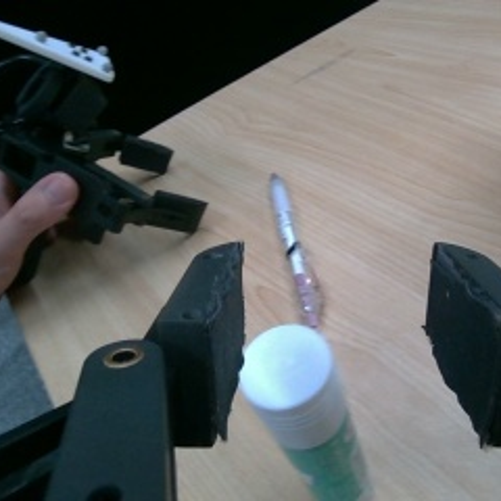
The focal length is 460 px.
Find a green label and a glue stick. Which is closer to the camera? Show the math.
Green label: pixel (328, 464), depth: about 13.6 cm
Glue stick: pixel (289, 378), depth: about 11.5 cm
Depths: 11.5 < 13.6
Closer to the camera: glue stick
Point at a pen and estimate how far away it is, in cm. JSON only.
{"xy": [305, 276], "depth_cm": 26.0}
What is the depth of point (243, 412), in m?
0.217
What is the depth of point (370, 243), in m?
0.276
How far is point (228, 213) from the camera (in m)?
0.330
